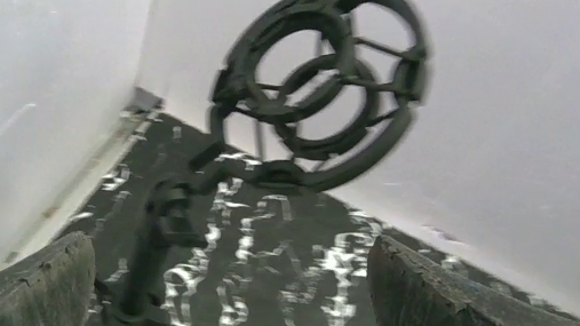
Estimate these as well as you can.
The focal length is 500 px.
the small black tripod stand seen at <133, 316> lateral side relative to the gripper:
left
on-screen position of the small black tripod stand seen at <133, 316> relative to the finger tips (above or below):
below
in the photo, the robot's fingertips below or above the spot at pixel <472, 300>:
above
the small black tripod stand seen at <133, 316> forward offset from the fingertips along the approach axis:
4.8 cm
